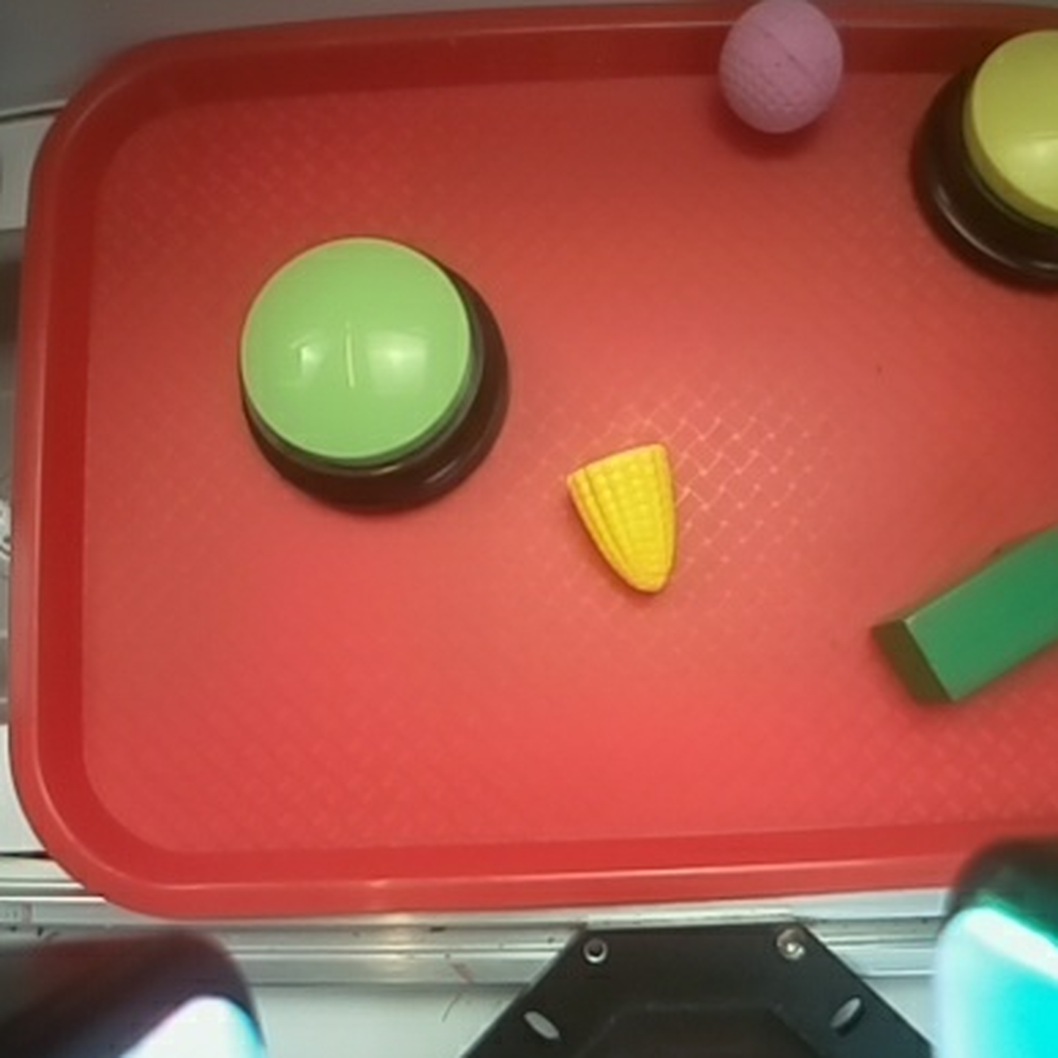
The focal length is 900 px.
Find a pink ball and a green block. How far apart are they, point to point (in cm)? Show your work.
Pink ball: pixel (781, 64), depth ≈ 27.7 cm
Green block: pixel (991, 617), depth ≈ 26.8 cm
Gap across the image ≈ 18.8 cm
Depth gap = 27.7 - 26.8 = 0.9 cm
Distance = √(gap across the image² + depth gap²) = √(18.8² + 0.9²) = 18.8 cm
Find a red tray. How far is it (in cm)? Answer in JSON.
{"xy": [603, 789], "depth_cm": 28.7}
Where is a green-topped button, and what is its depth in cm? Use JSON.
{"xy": [355, 355], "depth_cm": 25.9}
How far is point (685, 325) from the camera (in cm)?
30.0
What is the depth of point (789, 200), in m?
0.305
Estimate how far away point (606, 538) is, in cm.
28.1
